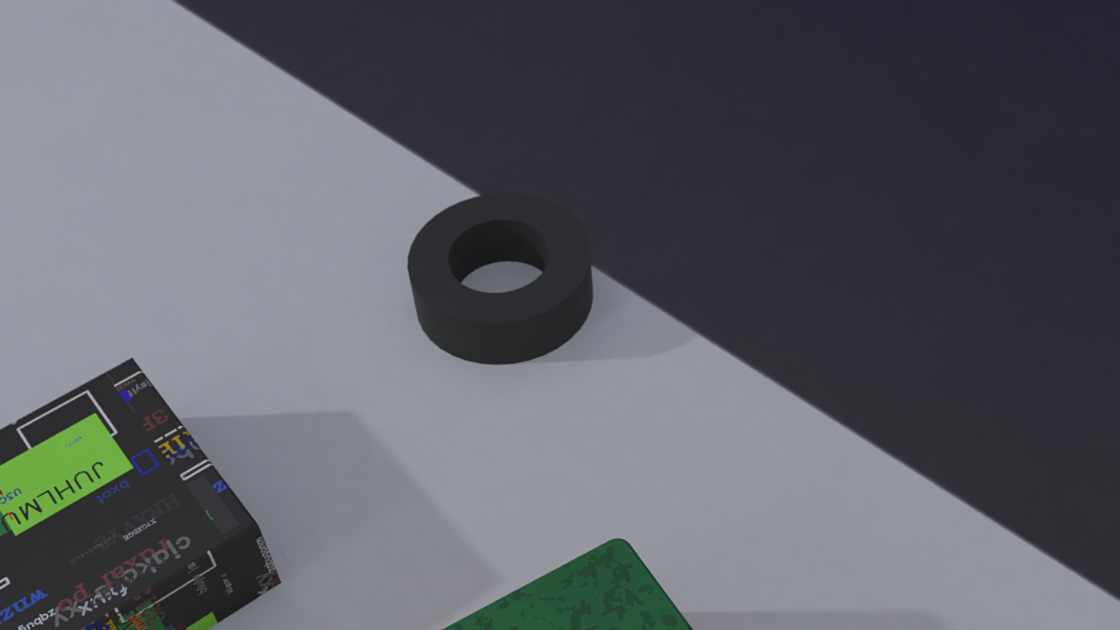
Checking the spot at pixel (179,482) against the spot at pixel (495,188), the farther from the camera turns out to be the spot at pixel (495,188).
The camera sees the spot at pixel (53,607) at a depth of 34 centimetres.
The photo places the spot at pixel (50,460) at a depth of 37 centimetres.
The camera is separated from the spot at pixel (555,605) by 33 centimetres.
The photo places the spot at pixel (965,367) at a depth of 149 centimetres.
